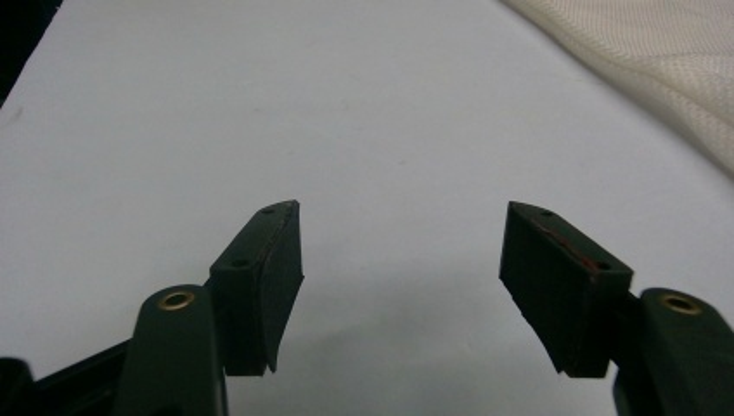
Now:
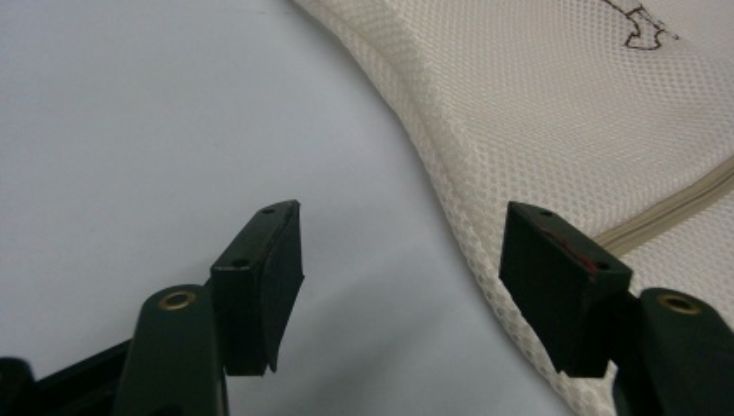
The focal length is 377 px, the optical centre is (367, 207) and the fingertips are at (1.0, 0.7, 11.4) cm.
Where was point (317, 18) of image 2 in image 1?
[630, 88]
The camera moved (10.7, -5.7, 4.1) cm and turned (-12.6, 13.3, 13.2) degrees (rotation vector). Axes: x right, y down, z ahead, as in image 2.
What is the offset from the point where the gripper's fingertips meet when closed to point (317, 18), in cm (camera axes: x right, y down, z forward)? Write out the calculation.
In image 1: (630, 88)
Lens distortion: small
Corrected for the turn = (630, 88) rotated by (12.6, -13.3, -13.2) degrees = (496, -39)
Parallax in x = 496 - 317 = 179 px
Pixels from centre = 496 - 367 = 129 px
Depth = (focal length · move right - pixels from centre · move ahead) / parallax = (377 · 10.7 - 129 · 4.1) / 179 = (4033.9 - 528.9) / 179 = 3505 / 179 = 19.6 cm
Right of the camera = (x - centre x) · depth / focal length = (317 - 367) · 19.6 / 377 = -2.6 cm
Down from the camera = (y - centre y) · depth / focal length = (18 - 207) · 19.6 / 377 = -9.8 cm
Offset = (right, down, depth) - fingertips = (-2.6, -9.8, 19.6) - (1.0, 0.7, 11.4) = (-3.6, -10.5, 8.2) cm
Would the fingertips close on that exact spot? no
